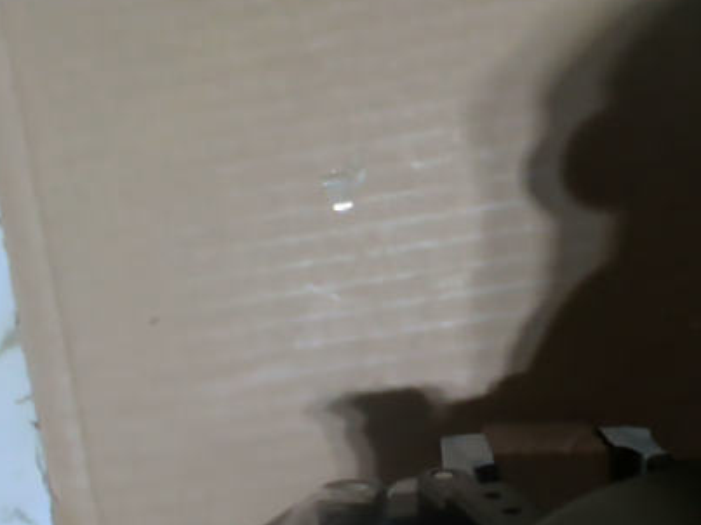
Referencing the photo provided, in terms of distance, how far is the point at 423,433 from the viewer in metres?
0.231

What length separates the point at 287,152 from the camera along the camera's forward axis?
9.15 inches

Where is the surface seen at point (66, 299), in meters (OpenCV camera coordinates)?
(-0.084, 0.011, 0.243)

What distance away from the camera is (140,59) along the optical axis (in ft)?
0.777

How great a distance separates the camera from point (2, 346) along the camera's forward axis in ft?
0.818

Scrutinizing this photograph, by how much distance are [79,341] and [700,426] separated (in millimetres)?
185

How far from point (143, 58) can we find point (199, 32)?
0.059 feet

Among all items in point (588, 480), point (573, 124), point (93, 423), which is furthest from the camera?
point (93, 423)

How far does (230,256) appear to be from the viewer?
9.28 inches

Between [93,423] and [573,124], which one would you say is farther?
[93,423]

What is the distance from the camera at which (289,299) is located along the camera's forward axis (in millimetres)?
234

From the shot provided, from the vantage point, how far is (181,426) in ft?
0.786

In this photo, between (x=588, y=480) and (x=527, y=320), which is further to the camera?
(x=527, y=320)

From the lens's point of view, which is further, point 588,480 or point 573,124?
point 573,124

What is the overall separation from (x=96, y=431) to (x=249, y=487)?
0.049 meters

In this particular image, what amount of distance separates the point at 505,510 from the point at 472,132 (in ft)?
0.428

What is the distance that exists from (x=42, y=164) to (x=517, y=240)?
5.59 inches

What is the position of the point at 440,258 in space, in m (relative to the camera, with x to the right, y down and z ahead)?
(0.026, -0.001, 0.228)

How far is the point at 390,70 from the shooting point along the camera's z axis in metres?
0.228

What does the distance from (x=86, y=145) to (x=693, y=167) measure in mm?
177

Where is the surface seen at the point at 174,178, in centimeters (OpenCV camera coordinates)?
(-5.1, -2.5, 23.7)

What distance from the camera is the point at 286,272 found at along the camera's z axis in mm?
234

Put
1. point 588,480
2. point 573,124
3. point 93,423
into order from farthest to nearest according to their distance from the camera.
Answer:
point 93,423
point 573,124
point 588,480
